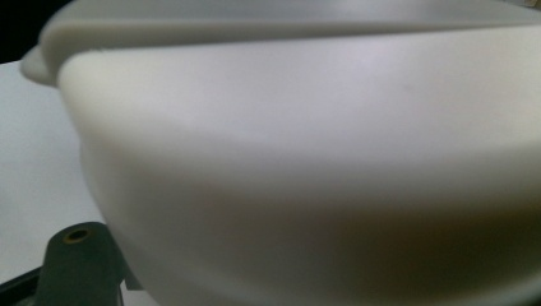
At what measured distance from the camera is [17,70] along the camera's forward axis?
29.8 centimetres

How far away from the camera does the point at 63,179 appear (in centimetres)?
17.4

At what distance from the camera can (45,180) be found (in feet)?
0.57

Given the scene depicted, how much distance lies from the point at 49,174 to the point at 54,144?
0.113 ft

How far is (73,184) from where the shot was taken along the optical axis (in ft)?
0.56

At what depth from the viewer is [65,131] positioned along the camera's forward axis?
0.21 metres

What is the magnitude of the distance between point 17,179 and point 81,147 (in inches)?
1.56

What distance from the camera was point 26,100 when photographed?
0.821 feet

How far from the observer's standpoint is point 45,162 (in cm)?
18.6

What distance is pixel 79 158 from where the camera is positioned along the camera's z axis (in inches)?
7.44

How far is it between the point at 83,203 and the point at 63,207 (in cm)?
1.1

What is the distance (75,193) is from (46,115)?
111 mm

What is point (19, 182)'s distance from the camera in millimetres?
171

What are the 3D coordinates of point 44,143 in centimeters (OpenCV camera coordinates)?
(-16.6, -0.7, 20.2)

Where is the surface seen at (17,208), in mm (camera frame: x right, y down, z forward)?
(-143, 32, 156)

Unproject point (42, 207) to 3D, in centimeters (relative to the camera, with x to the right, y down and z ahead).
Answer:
(-13.0, 3.1, 15.7)
